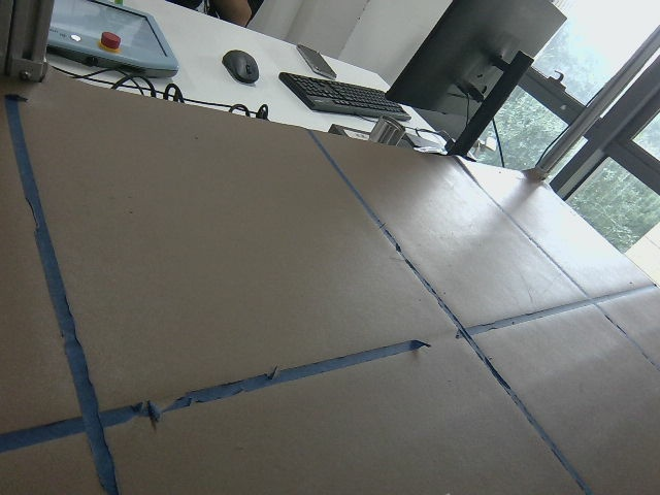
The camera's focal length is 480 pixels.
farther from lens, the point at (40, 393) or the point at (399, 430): point at (399, 430)
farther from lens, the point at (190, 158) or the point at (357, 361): point at (190, 158)
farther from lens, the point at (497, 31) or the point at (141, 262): point at (497, 31)
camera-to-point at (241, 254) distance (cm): 45.6
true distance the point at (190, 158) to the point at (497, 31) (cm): 79.4
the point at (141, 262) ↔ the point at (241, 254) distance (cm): 9.7
